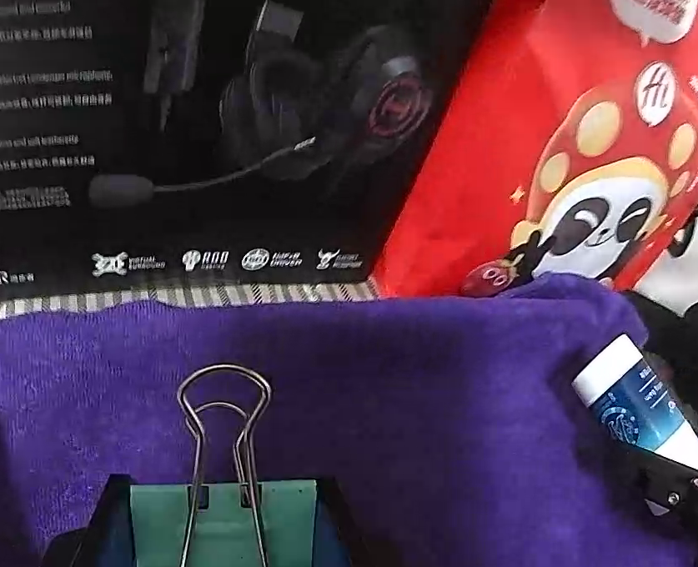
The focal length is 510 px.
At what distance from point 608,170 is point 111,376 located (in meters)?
0.24

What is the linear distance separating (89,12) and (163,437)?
0.459ft

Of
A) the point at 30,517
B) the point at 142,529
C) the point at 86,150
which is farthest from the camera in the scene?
the point at 86,150

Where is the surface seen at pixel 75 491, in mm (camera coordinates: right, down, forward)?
(-84, 65, 134)

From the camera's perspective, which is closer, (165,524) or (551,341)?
(165,524)

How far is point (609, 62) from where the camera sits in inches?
7.40

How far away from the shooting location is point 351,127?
0.19 m

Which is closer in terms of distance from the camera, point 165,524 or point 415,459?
point 165,524

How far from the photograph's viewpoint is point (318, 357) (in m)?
0.19

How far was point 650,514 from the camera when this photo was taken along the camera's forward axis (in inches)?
8.87

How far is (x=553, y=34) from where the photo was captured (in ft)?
0.56

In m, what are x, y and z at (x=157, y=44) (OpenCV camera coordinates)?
(-0.053, -0.075, 0.138)

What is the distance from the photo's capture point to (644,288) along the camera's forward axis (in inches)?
13.94

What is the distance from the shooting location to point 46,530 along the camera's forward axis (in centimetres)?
12.1

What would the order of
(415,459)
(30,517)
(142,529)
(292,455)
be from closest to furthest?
(142,529) → (30,517) → (292,455) → (415,459)

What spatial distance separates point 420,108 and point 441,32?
0.03m

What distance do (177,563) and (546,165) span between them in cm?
21.2

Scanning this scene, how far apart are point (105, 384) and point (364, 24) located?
0.488 feet

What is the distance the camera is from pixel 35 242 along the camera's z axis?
0.17 m

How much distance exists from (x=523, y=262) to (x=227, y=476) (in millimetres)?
180

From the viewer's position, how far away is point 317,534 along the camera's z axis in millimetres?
102

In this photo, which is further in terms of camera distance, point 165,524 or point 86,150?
point 86,150

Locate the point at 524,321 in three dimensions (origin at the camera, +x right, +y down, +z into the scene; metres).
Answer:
(0.086, 0.016, 0.238)
